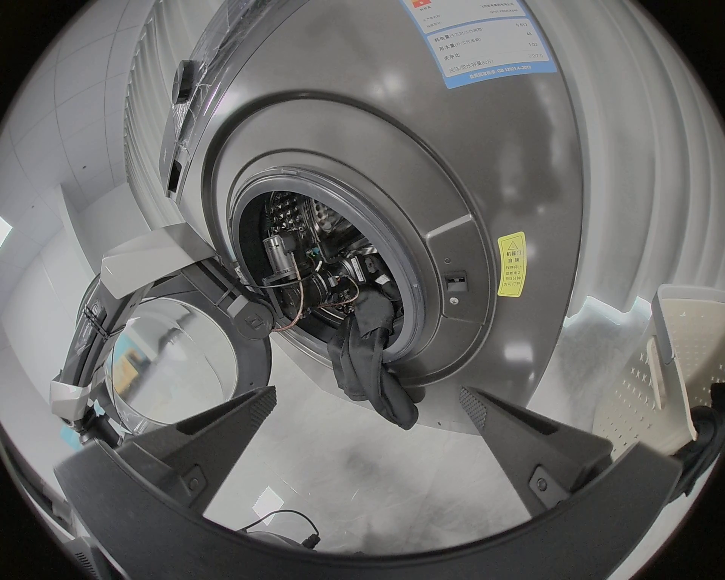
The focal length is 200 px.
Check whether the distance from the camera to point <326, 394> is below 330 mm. No.
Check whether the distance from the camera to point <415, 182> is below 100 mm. No.
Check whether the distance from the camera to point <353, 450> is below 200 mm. No.
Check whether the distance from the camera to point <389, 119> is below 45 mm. No.
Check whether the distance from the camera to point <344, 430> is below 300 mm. No.
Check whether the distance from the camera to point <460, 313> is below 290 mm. Yes.
